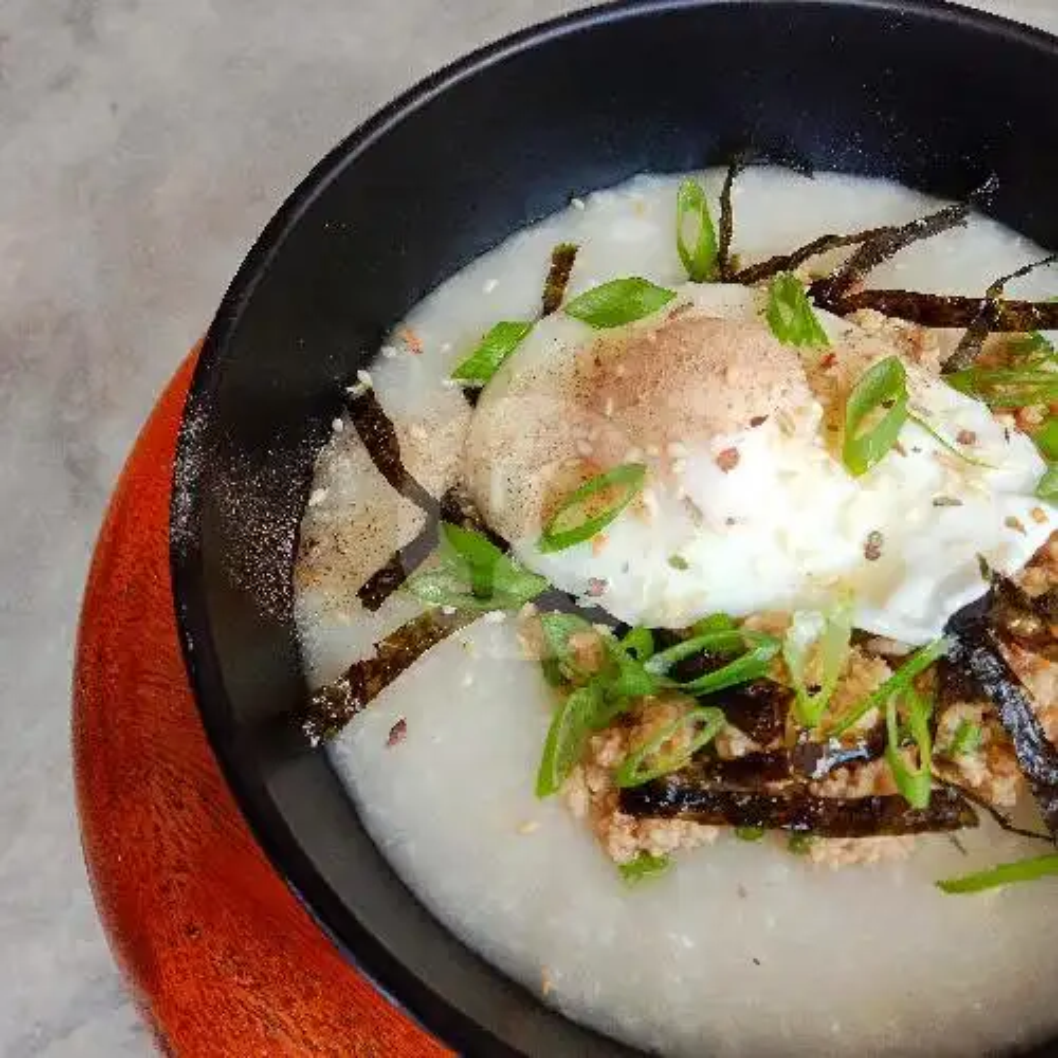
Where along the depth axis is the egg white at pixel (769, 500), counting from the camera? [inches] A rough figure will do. Close to 14 inches.
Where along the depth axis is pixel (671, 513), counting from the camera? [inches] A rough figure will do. Close to 14 inches.
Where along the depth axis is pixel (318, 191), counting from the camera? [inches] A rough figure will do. Close to 14 inches.
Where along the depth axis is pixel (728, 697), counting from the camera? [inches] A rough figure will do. Close to 13 inches.
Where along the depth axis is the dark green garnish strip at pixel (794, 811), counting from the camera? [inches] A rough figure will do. Close to 13 inches.
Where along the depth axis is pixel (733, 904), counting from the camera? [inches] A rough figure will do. Close to 14 inches.
